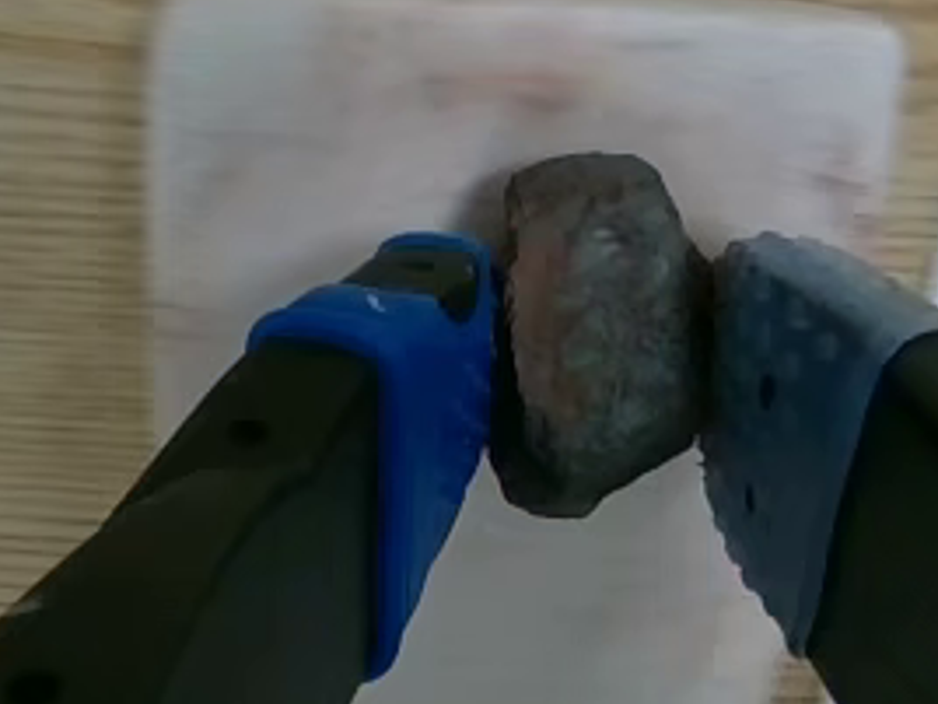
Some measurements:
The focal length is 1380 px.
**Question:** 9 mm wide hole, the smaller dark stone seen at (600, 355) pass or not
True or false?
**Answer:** false

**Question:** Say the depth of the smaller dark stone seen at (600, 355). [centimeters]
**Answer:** 13 cm

